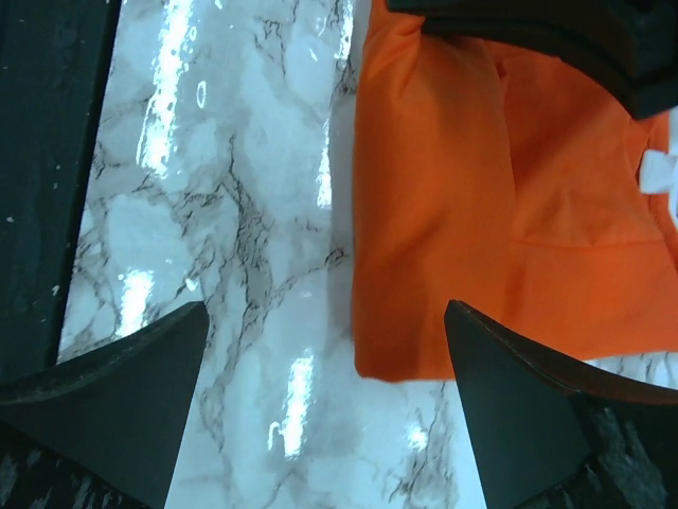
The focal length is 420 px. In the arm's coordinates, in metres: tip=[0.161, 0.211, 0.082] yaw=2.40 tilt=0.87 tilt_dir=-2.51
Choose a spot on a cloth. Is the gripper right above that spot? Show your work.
Cloth: at (500, 202)
Going straight down, the gripper lands at: (299, 291)
Gap right in the picture ≈ 0.090 m
Gap up in the picture ≈ 0.043 m
Picture right, in the arm's axes = (cos(yaw), sin(yaw)) = (cos(2.40), sin(2.40)) = (-0.737, 0.675)
Picture up, in the arm's axes = (-sin(yaw), cos(yaw)) = (-0.675, -0.737)
Move = gap right × picture right + gap up × picture up = 0.090 × (-0.737, 0.675) + 0.043 × (-0.675, -0.737) = (-0.095, 0.029) m
Target = tip + move = (0.161, 0.211) + (-0.095, 0.029) = (0.066, 0.240) m
Distance to move = √((-0.095)² + 0.029²) = 0.099 m
Lined up (within 0.02 m)? 0.099 ≥ 0.02, so no
